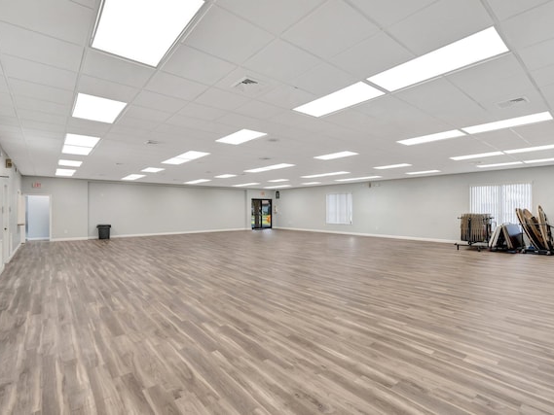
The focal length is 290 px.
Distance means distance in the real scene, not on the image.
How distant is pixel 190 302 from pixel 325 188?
13.0 metres

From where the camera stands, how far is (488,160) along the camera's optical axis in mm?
7911

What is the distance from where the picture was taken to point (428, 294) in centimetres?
425

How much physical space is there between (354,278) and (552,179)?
845 centimetres

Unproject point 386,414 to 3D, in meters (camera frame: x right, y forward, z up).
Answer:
(0.67, 1.75, -1.28)

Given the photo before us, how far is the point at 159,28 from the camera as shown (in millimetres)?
2126

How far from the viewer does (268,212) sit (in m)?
19.4

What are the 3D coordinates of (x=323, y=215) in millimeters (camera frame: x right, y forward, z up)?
(2665, 16233, -441)

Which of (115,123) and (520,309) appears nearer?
(520,309)

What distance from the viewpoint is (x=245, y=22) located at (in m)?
2.06

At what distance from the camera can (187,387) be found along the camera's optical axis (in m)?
2.06

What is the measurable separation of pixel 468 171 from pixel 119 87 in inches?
442

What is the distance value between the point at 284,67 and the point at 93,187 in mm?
13643

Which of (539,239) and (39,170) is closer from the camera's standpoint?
(539,239)

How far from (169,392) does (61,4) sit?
8.80ft

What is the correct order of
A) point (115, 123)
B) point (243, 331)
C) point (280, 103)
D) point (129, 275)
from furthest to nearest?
point (129, 275) → point (115, 123) → point (280, 103) → point (243, 331)

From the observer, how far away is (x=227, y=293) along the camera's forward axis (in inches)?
173

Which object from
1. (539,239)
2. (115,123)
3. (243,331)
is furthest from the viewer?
(539,239)

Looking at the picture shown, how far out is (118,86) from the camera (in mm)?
3123

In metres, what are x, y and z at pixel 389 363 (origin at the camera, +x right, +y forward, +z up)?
(0.94, 2.36, -1.29)

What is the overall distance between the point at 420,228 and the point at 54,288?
482 inches

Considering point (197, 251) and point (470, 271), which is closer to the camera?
point (470, 271)

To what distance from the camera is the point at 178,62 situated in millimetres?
2637
